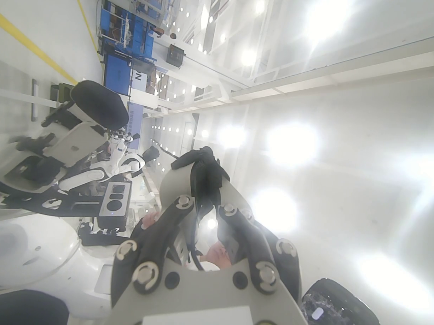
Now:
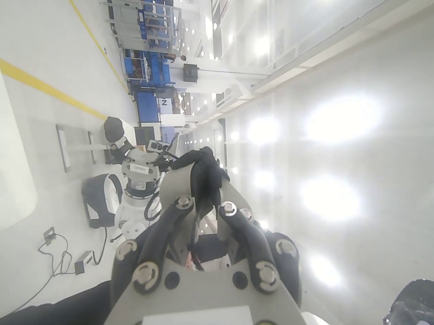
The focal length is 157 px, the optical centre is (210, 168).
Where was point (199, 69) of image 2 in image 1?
[185, 55]
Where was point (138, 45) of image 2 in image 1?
[122, 1]
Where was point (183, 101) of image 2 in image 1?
[160, 82]
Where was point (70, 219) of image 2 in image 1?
out of view
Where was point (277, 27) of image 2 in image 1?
[266, 45]
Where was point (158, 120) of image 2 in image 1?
[128, 94]
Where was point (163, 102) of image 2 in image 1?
[137, 76]
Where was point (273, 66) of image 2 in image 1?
[254, 80]
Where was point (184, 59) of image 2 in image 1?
[173, 38]
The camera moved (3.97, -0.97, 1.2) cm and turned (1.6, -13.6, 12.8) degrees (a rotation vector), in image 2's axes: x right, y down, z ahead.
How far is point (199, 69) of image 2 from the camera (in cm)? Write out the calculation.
Same point in image 1: (185, 55)
Lens distortion: small
With the camera's turn undone = (185, 55) rotated by (-1.6, 13.6, -12.8) degrees = (199, 68)
Parallax in y = 68 - 69 = -1 px, too small to triangulate
Estimated depth ≈ 561.4 cm
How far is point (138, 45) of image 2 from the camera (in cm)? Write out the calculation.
Same point in image 1: (122, 1)
Lens distortion: small
With the camera's turn undone = (122, 1) rotated by (-1.6, 13.6, -12.8) degrees = (139, 44)
Parallax in x = 139 - 138 = 1 px, too small to triangulate
Estimated depth ≈ 487.8 cm
